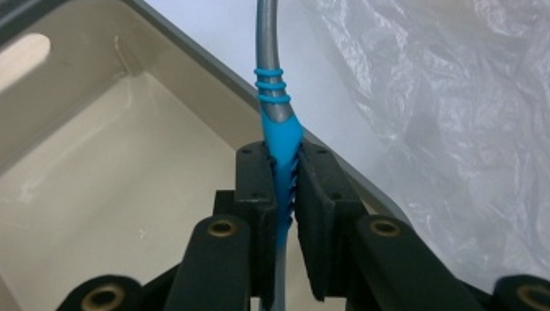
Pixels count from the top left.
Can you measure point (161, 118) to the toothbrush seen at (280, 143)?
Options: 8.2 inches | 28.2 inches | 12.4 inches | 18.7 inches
8.2 inches
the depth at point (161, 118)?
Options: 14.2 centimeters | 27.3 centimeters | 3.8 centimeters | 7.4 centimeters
27.3 centimeters
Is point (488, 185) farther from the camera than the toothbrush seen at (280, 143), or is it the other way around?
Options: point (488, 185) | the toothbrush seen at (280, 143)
point (488, 185)
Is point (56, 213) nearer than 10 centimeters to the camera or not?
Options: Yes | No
No
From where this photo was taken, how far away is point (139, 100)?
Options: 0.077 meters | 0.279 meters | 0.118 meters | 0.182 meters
0.279 meters
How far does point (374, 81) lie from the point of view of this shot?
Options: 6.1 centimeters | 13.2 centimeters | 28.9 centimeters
28.9 centimeters
